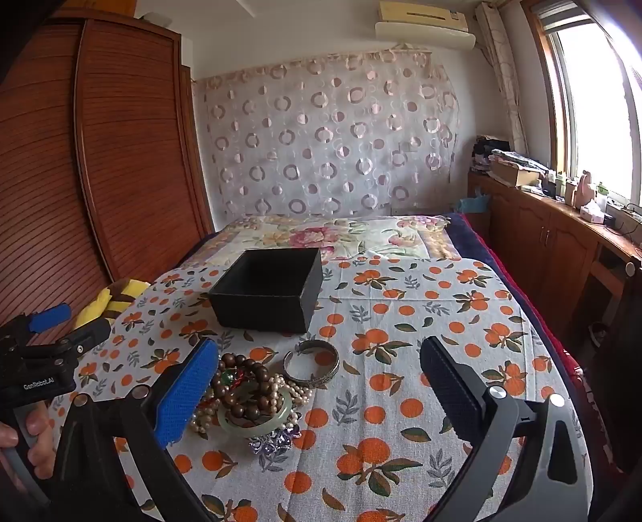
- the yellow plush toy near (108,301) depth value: 49.6 cm.
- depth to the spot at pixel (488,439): 4.0 cm.
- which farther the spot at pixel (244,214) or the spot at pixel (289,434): The spot at pixel (244,214).
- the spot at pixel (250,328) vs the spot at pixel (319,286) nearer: The spot at pixel (250,328).
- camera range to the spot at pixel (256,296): 27.8 cm.
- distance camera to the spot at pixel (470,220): 158.7 cm.
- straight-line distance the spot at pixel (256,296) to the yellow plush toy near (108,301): 56.4 cm.
